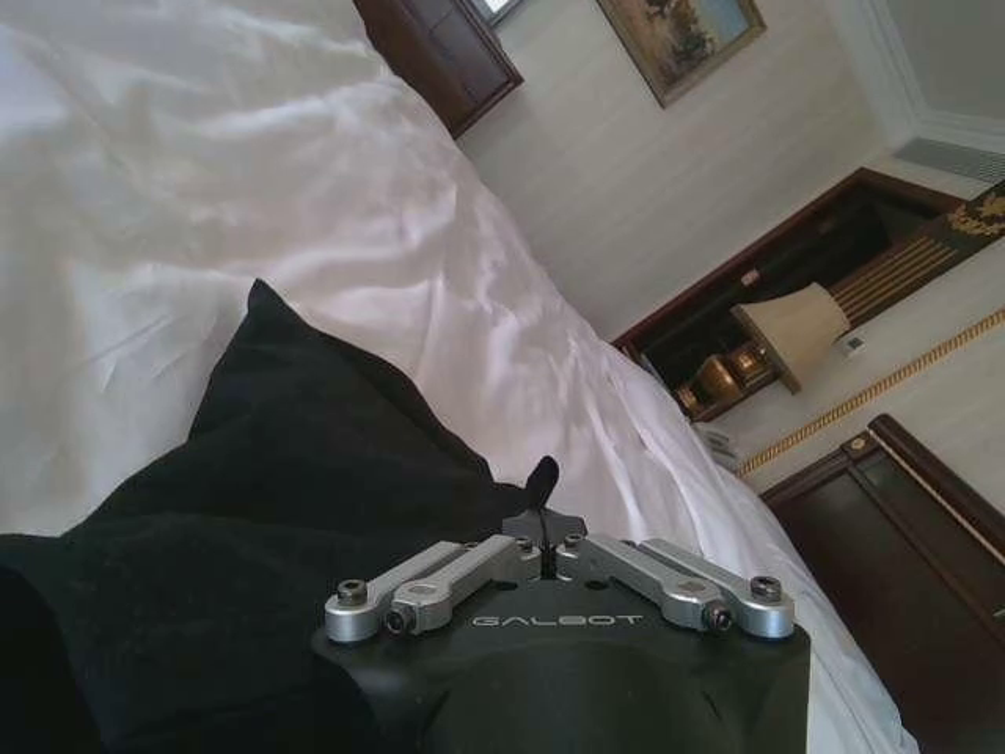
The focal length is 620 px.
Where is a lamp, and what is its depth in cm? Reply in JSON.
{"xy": [796, 325], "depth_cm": 233.8}
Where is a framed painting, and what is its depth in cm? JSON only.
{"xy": [679, 40], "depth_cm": 304.2}
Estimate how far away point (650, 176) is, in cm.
336.3
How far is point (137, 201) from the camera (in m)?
0.304
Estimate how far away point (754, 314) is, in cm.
241.7
